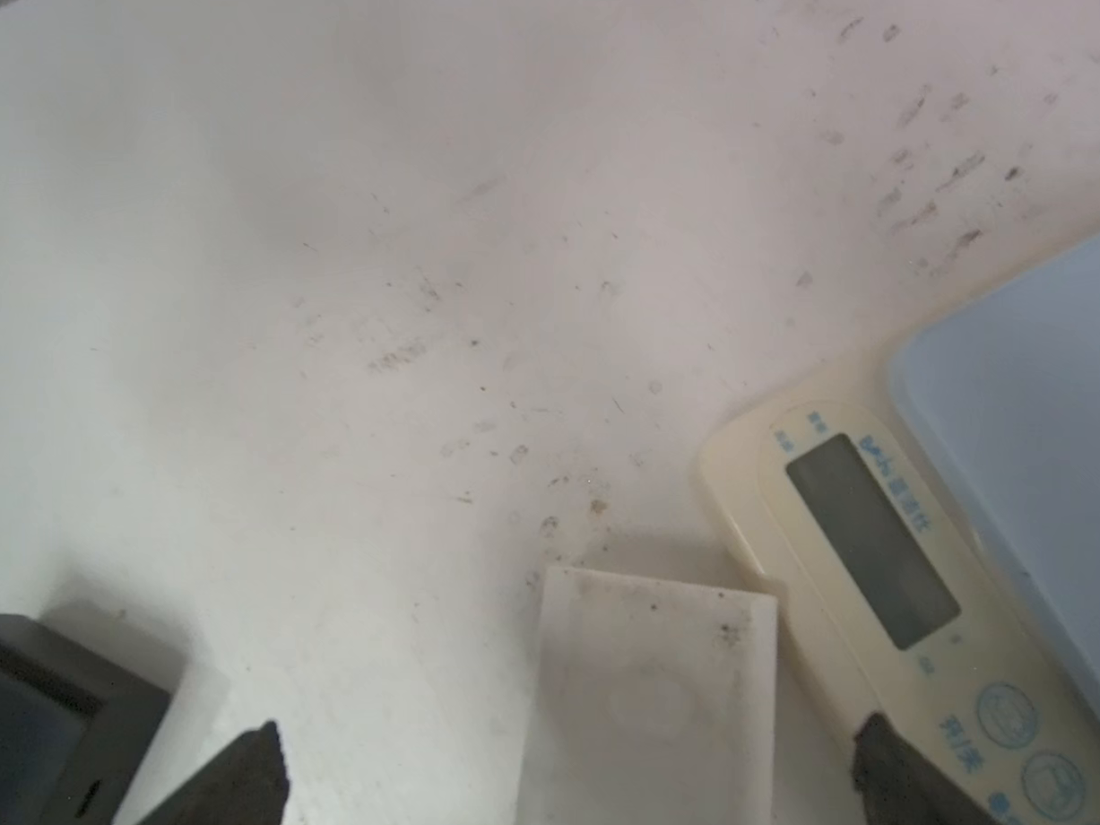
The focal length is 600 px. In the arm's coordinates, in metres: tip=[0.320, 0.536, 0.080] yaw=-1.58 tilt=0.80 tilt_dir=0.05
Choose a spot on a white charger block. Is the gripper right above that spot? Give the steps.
White charger block: pixel (653, 715)
Spot straight below the gripper: (573, 737)
Gap right in the picture ~ 0.017 m
Gap up in the picture ~ 0.004 m
Picture right, in the arm's axes = (cos(yaw), sin(yaw)) = (cos(-1.58), sin(-1.58)) = (-0.009, -1.000)
Picture up, in the arm's axes = (-sin(yaw), cos(yaw)) = (1.000, -0.009)
Move = gap right * picture right + gap up * picture up = 0.017 * (-0.009, -1.000) + 0.004 * (1.000, -0.009) = (0.004, -0.017) m
Target = tip + move = (0.320, 0.536) + (0.004, -0.017) = (0.324, 0.519) m
Distance to move = sqrt(0.004**2 + (-0.017)**2) = 0.017 m
Lined up (within 0.02 m)? 0.017 < 0.02, so yes
